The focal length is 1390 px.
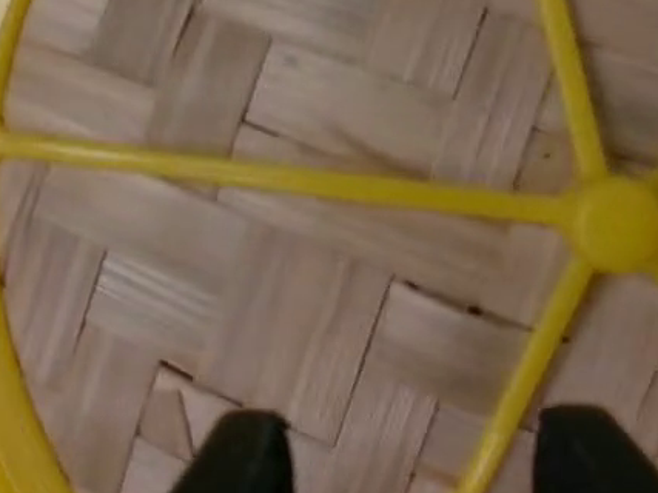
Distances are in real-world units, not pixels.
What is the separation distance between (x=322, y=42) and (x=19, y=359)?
69 millimetres

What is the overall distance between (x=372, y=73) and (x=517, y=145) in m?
0.025

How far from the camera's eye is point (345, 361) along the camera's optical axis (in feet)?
0.722

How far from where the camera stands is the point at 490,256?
0.217 meters

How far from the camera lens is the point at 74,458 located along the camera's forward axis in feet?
0.737

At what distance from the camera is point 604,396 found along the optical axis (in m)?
0.219

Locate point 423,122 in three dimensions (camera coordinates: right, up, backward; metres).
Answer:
(0.015, 0.019, -0.216)

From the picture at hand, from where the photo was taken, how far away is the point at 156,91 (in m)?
0.217

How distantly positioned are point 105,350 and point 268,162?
3.9cm

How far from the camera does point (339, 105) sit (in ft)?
0.708

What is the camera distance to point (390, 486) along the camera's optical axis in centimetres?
22.3

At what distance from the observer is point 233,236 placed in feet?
0.714

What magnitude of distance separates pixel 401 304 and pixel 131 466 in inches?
1.96

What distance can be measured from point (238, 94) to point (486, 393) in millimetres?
61

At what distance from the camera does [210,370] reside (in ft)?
0.726

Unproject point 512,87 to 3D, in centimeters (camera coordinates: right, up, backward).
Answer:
(2.8, 2.5, -21.5)

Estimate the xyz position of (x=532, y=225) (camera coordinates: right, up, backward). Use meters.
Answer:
(0.032, 0.003, -0.216)

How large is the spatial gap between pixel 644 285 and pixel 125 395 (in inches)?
3.26
